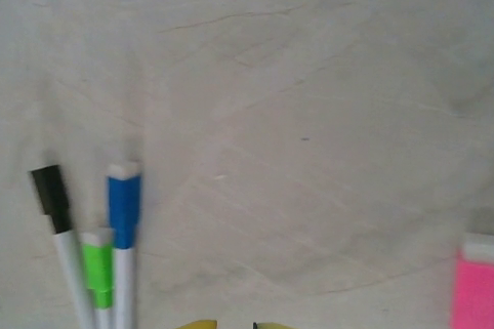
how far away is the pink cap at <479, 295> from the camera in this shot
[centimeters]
I'd estimate 11.8 centimeters.
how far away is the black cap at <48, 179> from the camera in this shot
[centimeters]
I'd estimate 20.5 centimeters.
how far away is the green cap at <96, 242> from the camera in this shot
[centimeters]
I'd estimate 19.4 centimeters.
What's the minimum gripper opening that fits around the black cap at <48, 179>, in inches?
About 0.5 inches, judging by the image.
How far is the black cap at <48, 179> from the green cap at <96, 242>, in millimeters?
Approximately 43 millimeters.
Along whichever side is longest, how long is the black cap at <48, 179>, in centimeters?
Somewhere around 3.5 centimeters.
